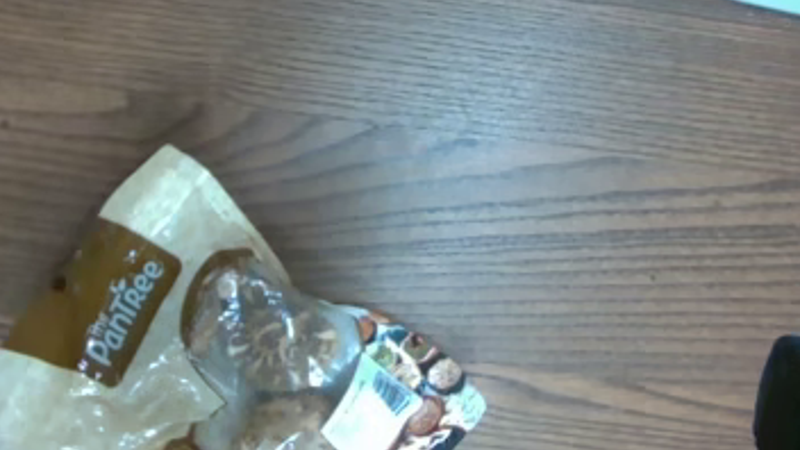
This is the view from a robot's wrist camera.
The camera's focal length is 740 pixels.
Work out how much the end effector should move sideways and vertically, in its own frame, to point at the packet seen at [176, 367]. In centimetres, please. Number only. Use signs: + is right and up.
(-8.8, -19.1)
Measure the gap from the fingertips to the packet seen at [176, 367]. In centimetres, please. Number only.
28.6
